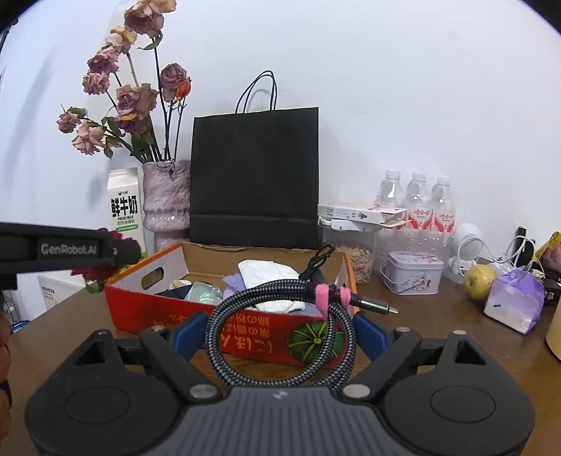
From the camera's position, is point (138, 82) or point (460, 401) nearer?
point (460, 401)

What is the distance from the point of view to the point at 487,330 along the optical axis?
0.303m

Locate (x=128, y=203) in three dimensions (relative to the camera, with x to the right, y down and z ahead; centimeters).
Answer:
(-32.1, -10.3, 47.1)

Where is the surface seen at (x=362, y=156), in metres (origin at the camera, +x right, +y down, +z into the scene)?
(0.176, -0.209, 0.519)

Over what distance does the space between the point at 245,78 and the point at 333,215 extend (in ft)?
1.251

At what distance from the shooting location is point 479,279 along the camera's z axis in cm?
37.7

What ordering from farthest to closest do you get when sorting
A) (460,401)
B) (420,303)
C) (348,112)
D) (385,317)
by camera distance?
(348,112) > (420,303) > (385,317) > (460,401)

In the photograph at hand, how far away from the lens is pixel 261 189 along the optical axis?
463 mm

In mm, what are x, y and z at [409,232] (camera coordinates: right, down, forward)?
(267, -43, 499)

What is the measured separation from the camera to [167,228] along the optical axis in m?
0.497

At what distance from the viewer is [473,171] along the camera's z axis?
47.4 cm

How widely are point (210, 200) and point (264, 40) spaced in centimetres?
41.5

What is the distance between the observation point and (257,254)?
18.99 inches

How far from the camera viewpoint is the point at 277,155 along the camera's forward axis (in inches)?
17.26

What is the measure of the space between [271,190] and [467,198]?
0.463 m

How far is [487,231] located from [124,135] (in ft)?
3.007

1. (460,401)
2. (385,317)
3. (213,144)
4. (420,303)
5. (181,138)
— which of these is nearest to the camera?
(460,401)

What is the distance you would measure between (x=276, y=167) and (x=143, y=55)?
568 millimetres

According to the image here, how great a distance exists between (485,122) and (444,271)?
0.393 meters

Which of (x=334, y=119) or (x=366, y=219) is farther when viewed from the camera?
(x=334, y=119)

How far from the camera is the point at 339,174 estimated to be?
53.9 cm

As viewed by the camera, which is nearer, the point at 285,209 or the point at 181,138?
the point at 285,209

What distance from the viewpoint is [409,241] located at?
50.5cm
